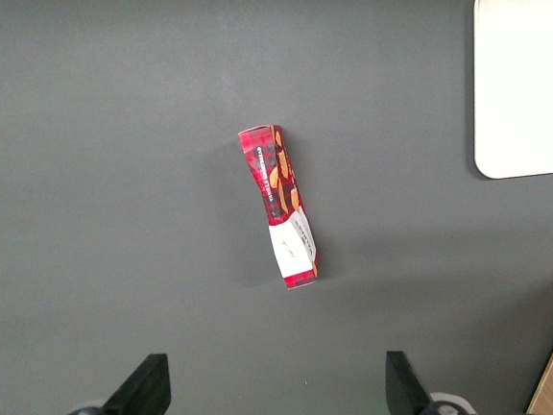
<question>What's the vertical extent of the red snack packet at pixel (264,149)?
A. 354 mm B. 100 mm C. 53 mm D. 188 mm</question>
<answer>B</answer>
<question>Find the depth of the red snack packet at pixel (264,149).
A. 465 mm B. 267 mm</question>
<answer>A</answer>
